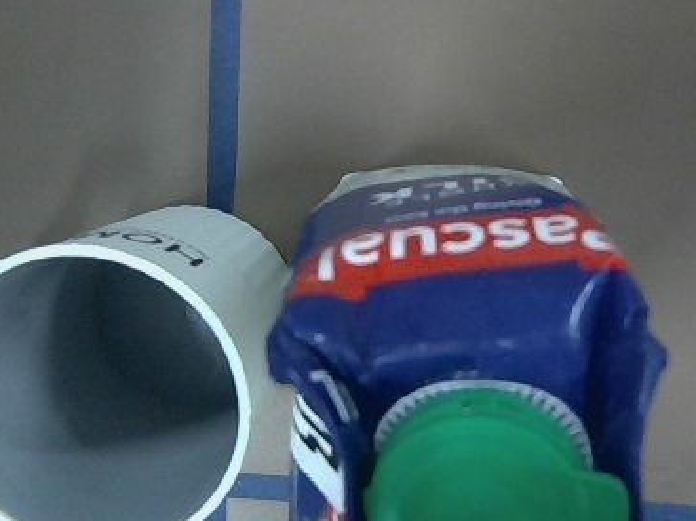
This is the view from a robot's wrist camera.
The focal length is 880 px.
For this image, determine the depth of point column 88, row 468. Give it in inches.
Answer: about 10.7 in
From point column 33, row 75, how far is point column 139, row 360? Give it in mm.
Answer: about 106 mm
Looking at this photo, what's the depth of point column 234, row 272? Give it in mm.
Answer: about 256 mm
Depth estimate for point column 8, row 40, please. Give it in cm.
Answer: about 30.7 cm
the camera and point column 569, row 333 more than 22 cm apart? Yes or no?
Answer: no
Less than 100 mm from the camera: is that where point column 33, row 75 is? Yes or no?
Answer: no
